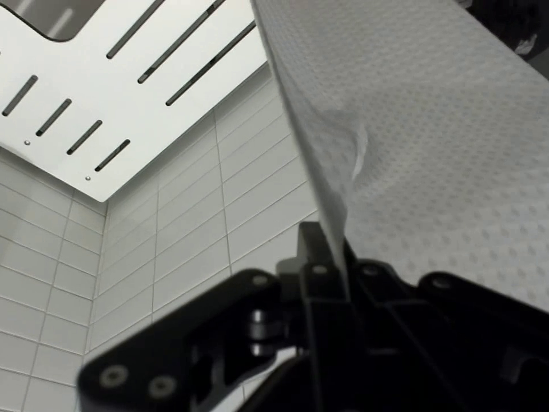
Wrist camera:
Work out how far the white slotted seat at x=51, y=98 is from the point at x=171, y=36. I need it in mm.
344 mm
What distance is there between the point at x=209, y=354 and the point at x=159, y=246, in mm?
956 mm
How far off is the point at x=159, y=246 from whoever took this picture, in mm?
1012 mm
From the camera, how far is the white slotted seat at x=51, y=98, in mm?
1012 mm
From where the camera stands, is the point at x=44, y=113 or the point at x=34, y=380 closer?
The point at x=34, y=380
